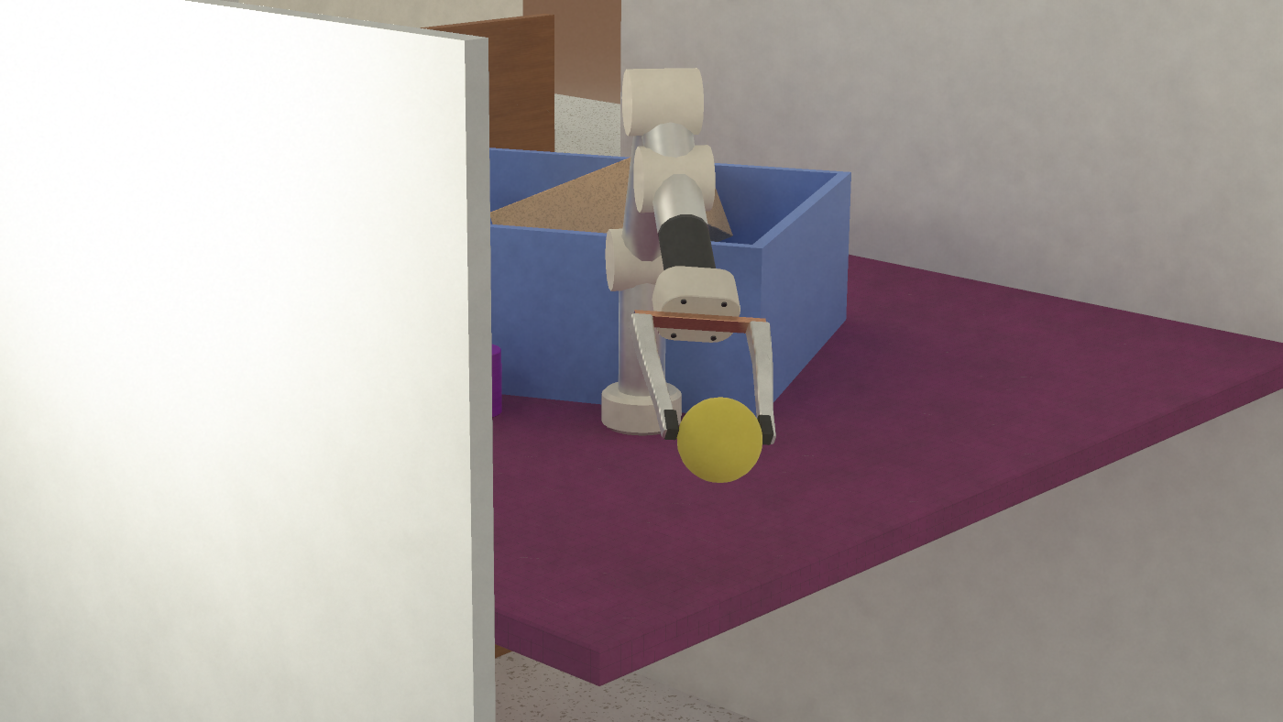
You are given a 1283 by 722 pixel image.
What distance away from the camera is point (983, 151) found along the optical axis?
2582 mm

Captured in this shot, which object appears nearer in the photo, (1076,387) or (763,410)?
(763,410)

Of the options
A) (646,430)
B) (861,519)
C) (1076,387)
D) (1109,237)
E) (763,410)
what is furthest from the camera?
(1109,237)

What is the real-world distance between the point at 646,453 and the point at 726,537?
0.734 ft

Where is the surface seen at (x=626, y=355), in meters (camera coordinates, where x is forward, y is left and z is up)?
(2.022, 0.014, 0.005)

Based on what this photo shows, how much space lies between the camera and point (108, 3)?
1575mm

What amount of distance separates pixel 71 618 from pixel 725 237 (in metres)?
0.919

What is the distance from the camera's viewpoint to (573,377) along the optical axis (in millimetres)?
2122

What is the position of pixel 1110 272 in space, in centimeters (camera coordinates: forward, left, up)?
(249.6, -54.4, 10.3)

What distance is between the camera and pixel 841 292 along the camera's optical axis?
240.4 cm

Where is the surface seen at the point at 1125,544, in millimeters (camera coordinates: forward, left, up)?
(2555, -575, -218)

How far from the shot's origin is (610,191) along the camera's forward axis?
88.38 inches

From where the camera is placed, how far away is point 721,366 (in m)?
2.071

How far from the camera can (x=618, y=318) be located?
82.30 inches

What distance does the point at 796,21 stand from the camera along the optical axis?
107.79 inches

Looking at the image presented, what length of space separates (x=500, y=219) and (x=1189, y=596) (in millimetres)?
926

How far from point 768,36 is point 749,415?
1208 millimetres

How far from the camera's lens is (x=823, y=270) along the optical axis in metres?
2.300

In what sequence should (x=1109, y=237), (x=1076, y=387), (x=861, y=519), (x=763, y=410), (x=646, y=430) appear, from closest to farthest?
(x=763, y=410)
(x=861, y=519)
(x=646, y=430)
(x=1076, y=387)
(x=1109, y=237)

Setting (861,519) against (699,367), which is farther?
(699,367)

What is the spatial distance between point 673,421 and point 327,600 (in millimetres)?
309

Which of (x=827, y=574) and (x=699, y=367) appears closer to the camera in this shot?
(x=827, y=574)

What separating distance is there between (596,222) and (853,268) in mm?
533
